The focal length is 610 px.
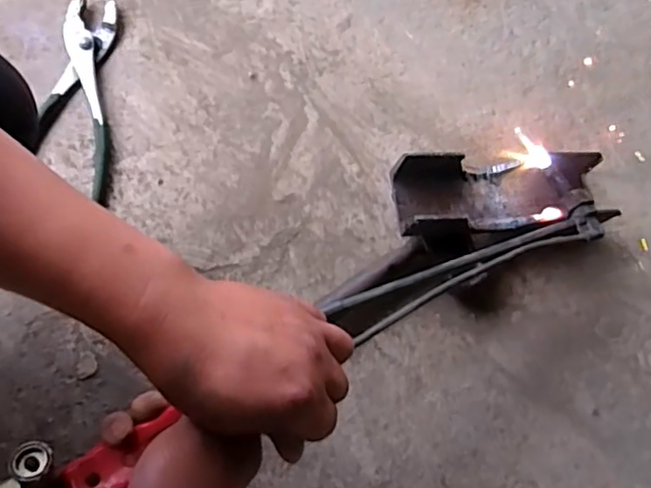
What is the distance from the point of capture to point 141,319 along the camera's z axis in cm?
31.4

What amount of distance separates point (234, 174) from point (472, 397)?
0.314 metres

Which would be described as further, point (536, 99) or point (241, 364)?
point (536, 99)

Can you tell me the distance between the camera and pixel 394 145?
609mm

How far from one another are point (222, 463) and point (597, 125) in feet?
1.614

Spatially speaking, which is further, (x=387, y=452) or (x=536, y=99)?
(x=536, y=99)

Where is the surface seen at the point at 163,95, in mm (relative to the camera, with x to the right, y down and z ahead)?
(-166, -152, 627)

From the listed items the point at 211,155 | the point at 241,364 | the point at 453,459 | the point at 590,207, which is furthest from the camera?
the point at 211,155

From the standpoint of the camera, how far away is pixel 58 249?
11.90 inches

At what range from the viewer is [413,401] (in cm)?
56.6

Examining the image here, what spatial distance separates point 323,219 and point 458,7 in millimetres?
272

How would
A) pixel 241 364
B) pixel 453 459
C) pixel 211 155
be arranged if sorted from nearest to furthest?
pixel 241 364 → pixel 453 459 → pixel 211 155

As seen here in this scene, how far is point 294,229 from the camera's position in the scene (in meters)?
0.599

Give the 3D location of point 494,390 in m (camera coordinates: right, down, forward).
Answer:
(0.157, 0.136, 0.567)

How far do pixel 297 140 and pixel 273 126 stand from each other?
2.8 centimetres

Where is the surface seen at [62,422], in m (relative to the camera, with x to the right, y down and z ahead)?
(-0.243, 0.166, 0.567)

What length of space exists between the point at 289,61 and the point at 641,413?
0.480 meters

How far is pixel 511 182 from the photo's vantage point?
1.888 feet

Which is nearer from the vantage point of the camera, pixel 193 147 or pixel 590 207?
pixel 590 207

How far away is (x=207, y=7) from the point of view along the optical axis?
0.646m

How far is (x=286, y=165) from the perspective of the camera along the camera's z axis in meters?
0.611

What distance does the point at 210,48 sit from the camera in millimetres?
636

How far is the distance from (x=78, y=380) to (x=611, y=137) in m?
0.572
